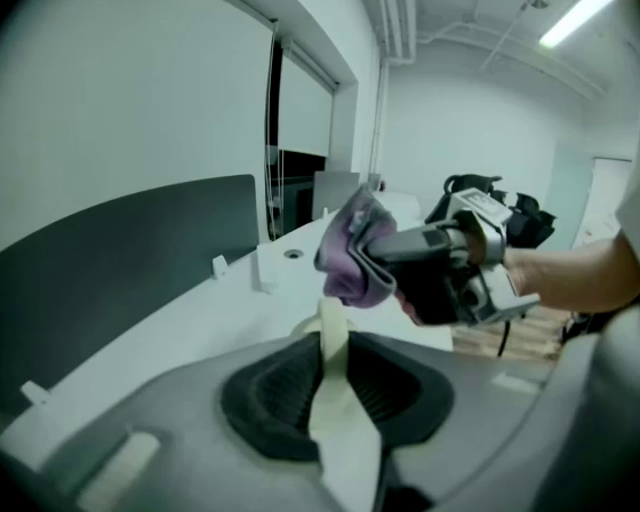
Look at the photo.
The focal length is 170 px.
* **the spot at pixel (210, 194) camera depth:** 14.0 inches
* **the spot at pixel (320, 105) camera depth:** 41.3 inches
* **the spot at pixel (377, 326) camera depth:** 13.2 inches
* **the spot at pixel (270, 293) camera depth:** 16.1 inches
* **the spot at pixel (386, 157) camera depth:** 92.9 inches
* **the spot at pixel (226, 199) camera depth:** 15.8 inches
